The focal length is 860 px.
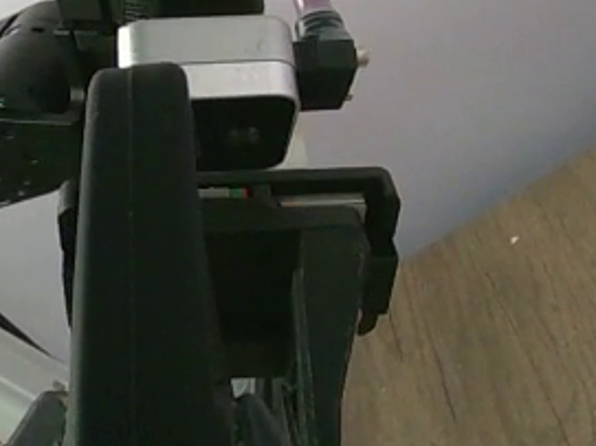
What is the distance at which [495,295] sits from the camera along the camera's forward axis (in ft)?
2.249

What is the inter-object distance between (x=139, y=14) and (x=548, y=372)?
42.2 centimetres

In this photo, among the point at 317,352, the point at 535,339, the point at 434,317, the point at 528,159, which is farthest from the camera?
the point at 528,159

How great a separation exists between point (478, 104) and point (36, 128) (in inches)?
21.04

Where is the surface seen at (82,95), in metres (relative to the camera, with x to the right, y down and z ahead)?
(-0.082, -0.048, 0.316)

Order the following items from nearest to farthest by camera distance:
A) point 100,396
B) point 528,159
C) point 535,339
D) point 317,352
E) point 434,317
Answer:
point 100,396, point 317,352, point 535,339, point 434,317, point 528,159

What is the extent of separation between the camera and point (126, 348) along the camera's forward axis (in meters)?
0.078

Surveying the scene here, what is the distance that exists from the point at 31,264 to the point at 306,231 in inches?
26.78

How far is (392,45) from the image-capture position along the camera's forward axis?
744mm

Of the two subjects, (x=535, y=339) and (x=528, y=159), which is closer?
(x=535, y=339)

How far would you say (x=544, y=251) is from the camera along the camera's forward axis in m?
0.684

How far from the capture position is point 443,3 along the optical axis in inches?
28.53

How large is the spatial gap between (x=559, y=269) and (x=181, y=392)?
61.7 centimetres

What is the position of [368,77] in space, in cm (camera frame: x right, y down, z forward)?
(6.0, -12.7, 76.0)

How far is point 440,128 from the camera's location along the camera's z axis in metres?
0.790

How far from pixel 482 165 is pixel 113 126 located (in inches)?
29.17

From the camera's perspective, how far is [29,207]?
819 millimetres

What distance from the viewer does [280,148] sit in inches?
8.95

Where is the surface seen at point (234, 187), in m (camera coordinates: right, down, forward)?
(-0.019, -0.010, 0.250)

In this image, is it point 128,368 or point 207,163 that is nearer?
point 128,368

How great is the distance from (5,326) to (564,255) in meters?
0.564

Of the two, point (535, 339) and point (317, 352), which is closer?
point (317, 352)

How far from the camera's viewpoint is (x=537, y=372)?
608mm
